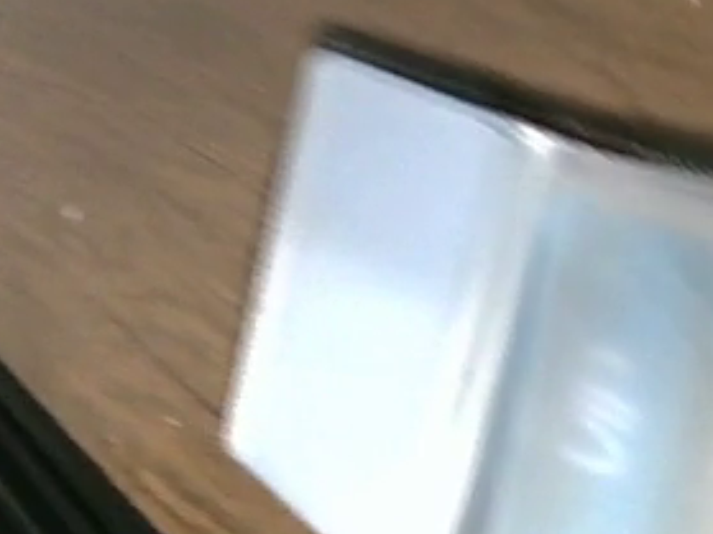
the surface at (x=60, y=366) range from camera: 13.3 inches
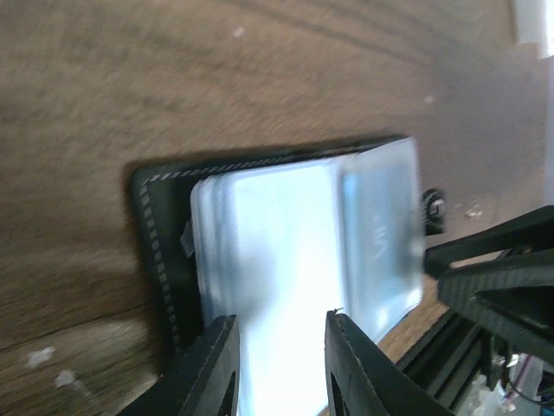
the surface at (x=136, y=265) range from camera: 3.5 inches
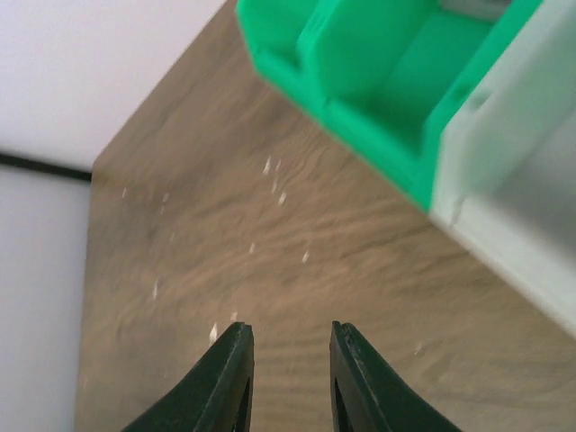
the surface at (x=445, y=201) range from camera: 7.2 inches
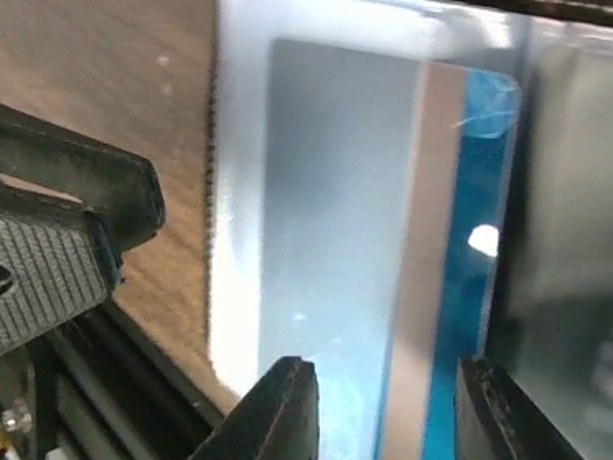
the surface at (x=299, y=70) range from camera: 4.7 inches
